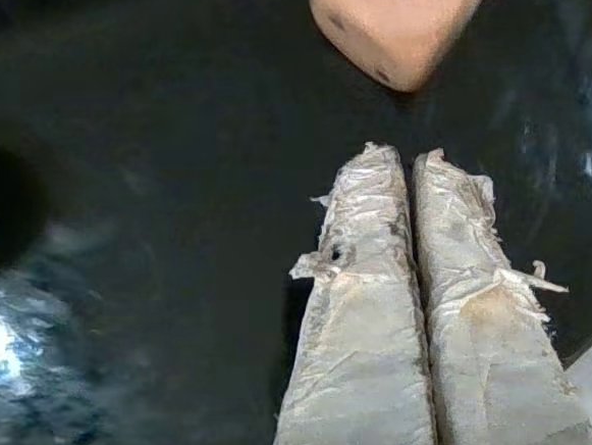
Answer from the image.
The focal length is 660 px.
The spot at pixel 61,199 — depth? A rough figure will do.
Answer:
28 cm
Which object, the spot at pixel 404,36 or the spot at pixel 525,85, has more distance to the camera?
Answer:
The spot at pixel 525,85
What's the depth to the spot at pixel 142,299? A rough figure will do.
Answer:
27 cm
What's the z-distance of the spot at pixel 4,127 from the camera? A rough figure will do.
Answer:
28 cm
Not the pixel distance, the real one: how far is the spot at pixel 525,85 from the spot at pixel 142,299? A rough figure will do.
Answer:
18 cm
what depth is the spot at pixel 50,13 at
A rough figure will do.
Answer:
29 cm
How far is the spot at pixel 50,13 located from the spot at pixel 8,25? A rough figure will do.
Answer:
2 cm
